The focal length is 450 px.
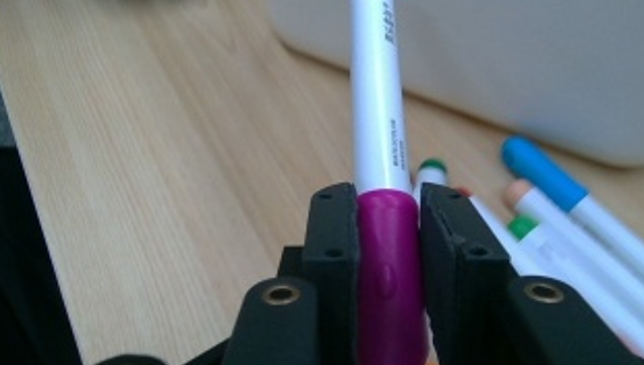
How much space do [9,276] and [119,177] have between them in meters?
0.10

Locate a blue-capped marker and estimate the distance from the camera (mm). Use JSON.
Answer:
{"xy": [574, 206], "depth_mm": 206}

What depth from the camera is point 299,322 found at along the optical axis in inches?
2.43

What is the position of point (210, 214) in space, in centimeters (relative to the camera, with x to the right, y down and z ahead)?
(-5.3, 1.5, 21.7)

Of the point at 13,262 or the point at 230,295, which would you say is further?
the point at 13,262

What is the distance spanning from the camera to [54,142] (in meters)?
0.24

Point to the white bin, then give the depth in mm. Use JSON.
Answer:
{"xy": [551, 34], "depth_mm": 185}

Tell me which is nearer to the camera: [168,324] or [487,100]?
[168,324]

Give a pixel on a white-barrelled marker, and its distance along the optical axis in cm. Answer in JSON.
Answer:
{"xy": [379, 96], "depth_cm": 11.7}

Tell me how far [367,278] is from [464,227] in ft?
0.07

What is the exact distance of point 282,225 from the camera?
0.21 meters

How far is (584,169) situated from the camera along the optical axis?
23.6cm

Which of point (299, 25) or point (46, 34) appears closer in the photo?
point (299, 25)

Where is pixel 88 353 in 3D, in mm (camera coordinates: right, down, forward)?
(-92, 67, 181)

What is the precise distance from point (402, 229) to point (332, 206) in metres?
0.02

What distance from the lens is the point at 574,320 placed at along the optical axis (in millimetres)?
59

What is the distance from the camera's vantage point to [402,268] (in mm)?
88

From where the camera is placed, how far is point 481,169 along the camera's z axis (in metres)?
0.23

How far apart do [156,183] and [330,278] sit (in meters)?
0.17

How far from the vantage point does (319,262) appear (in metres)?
0.07
